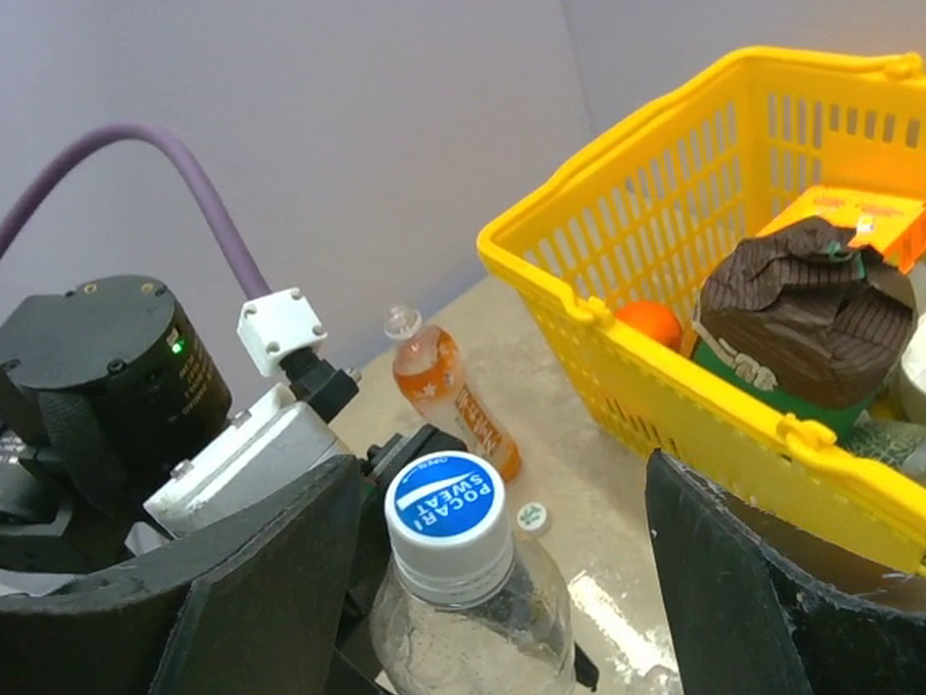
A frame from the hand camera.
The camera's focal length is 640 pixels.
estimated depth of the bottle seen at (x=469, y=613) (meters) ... 0.162
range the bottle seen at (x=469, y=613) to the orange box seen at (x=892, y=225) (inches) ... 18.8
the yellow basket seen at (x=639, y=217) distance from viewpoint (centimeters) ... 56.1
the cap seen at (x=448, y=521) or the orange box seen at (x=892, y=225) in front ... cap
